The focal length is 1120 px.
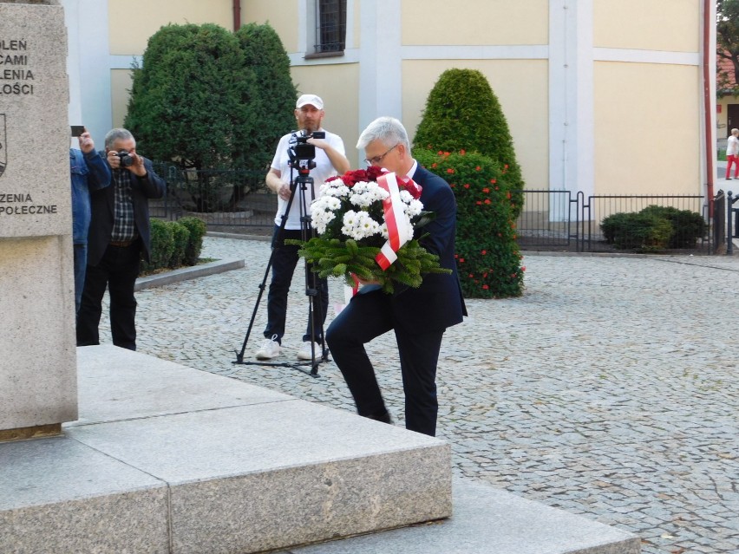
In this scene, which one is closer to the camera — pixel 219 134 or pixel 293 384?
pixel 293 384

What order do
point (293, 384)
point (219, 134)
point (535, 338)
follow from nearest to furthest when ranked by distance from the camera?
point (293, 384)
point (535, 338)
point (219, 134)

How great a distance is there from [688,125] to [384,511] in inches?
751

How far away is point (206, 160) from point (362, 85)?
316cm

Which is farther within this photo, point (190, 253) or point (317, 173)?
point (190, 253)

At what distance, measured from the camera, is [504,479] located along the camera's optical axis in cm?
557

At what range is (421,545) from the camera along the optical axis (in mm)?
4098

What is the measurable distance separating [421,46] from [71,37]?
6.39 meters

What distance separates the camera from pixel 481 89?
19062mm

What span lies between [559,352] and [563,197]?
11.2 m

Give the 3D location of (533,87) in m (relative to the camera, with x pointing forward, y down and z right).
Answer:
(20.38, -3.44, 2.99)

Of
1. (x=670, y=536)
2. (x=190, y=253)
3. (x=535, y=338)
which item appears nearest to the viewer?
(x=670, y=536)

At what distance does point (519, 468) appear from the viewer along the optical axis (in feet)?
19.0

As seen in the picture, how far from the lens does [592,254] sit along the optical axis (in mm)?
18344

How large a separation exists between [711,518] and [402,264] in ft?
5.92

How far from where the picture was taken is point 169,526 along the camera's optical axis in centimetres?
383

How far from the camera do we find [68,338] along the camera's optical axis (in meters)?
4.62

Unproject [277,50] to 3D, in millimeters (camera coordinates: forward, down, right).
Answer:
(20484, -4142, -1690)

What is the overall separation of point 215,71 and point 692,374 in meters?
13.2

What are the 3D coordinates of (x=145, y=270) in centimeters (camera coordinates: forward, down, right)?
(1335, -7, -267)

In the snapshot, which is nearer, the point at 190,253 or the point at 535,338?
the point at 535,338

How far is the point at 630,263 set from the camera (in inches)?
672

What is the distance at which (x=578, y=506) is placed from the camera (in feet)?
16.9
